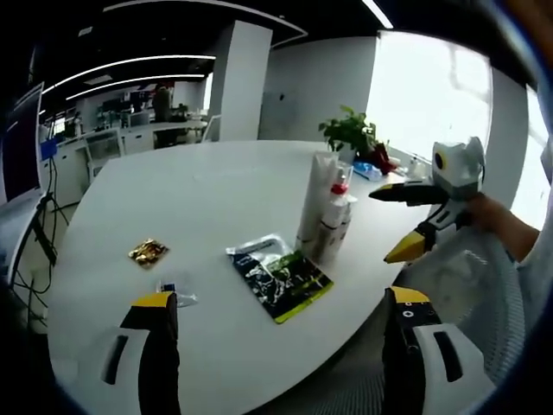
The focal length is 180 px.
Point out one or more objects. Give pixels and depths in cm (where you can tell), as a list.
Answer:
- table [399, 222]: 49.9 cm
- pump bottle [337, 212]: 26.7 cm
- small gold packet [148, 252]: 26.4 cm
- potted plant [350, 131]: 94.3 cm
- black-and-green flat packet [278, 277]: 27.8 cm
- clear sachet [173, 288]

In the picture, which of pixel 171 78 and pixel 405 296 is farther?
pixel 171 78

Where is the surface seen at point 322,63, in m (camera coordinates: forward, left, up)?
(2.281, -0.703, 2.378)

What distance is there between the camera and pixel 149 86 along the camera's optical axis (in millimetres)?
3216

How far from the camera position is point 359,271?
307 millimetres

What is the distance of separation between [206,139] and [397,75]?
8.476 ft

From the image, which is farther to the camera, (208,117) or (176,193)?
(208,117)

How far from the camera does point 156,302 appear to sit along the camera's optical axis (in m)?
0.073

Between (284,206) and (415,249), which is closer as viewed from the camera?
(415,249)

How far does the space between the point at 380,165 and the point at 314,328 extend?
1025 millimetres

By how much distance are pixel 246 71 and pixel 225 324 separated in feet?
10.380

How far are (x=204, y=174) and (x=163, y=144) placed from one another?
3.216m

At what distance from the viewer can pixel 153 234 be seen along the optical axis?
30.8 cm

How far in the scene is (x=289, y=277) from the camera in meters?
0.281

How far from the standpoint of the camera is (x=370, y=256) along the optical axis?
349mm

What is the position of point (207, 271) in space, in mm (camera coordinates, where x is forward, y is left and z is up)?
(266, 117, -104)

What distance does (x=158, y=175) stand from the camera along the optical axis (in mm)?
552

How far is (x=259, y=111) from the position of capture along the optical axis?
2.840 meters
